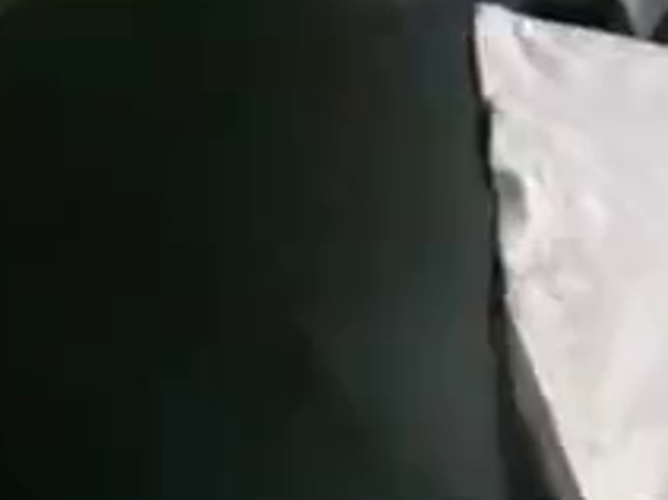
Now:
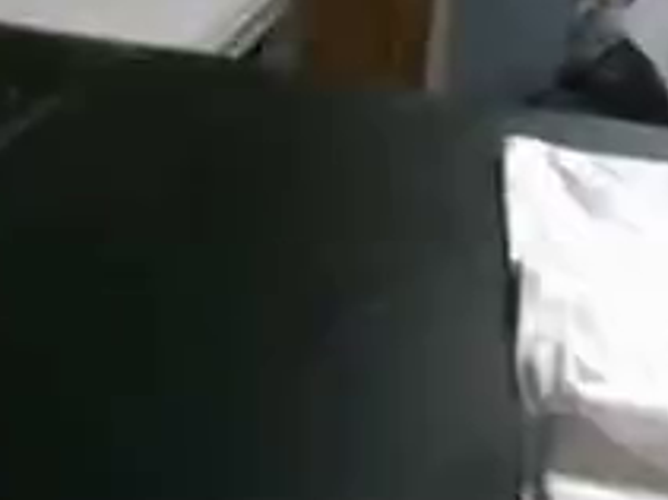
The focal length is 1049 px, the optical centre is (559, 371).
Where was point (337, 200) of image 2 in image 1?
[307, 83]
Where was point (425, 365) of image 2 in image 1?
[385, 222]
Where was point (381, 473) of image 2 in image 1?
[346, 302]
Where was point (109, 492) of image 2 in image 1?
[113, 301]
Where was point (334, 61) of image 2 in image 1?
out of view
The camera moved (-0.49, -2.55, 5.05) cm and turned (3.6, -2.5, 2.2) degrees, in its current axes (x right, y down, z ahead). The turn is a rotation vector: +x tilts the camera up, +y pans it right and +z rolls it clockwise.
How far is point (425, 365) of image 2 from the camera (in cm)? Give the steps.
Match in image 1: (385, 222)
Lens distortion: small
Corrected for the turn = (385, 222) rotated by (-3.6, 2.5, -2.2) degrees = (428, 295)
Disparity in y = 295 - 365 = -70 px
Pixels from centre = 295 - 371 = -76 px
Depth = (focal length * move down - pixels from centre * move ahead) / disparity = (1049 * (-2.55) - (-76) * 5.05) / (-70) = (-2674.95 - (-383.8)) / (-70) = -2291.15 / (-70) = 32.7 cm
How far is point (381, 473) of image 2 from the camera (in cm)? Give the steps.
Match in image 1: (346, 302)
Lens distortion: small
Corrected for the turn = (346, 302) rotated by (-3.6, 2.5, -2.2) degrees = (392, 376)
Disparity in y = 376 - 473 = -97 px
Pixels from centre = 376 - 371 = 5 px
Depth = (focal length * move down - pixels from centre * move ahead) / disparity = (1049 * (-2.55) - 5 * 5.05) / (-97) = (-2674.95 - 25.25) / (-97) = -2700.2 / (-97) = 27.8 cm
